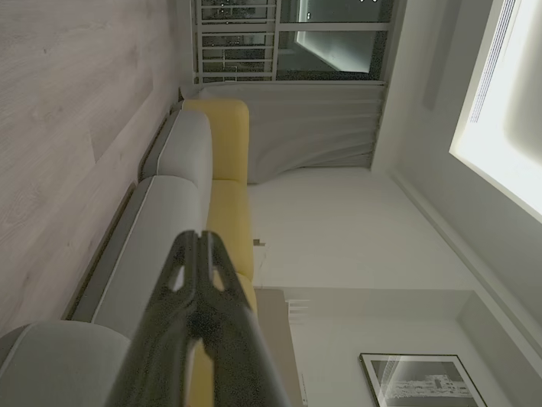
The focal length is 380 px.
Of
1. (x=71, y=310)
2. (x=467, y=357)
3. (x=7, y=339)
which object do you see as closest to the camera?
(x=7, y=339)

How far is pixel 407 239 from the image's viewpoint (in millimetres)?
3360

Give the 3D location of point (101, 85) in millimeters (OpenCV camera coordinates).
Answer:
(-673, -474, 1392)

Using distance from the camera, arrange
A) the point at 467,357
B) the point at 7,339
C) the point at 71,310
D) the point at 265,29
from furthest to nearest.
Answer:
the point at 265,29, the point at 467,357, the point at 71,310, the point at 7,339

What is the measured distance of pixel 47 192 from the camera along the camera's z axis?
3.154 feet

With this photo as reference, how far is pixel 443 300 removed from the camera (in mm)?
2896

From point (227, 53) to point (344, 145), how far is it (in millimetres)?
1617

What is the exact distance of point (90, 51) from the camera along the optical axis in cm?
126.5

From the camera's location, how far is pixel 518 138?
315.6cm

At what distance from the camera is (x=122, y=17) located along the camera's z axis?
1.655 metres

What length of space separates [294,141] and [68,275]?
3.237m

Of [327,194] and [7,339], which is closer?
[7,339]

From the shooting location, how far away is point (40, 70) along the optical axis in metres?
0.911

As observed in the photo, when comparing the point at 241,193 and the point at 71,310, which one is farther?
the point at 241,193

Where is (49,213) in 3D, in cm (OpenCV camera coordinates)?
(-62.6, 3.0, 97.3)

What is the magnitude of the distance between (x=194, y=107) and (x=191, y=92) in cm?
77.7

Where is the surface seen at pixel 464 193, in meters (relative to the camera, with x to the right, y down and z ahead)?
(1.635, -0.086, 3.484)

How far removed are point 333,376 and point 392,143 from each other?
110.86 inches

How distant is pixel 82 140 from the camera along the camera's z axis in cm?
122.2

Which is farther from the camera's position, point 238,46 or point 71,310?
point 238,46

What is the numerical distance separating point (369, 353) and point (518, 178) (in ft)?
5.820

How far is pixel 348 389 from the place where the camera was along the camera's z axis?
2338mm

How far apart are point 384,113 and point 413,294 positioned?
2.147m
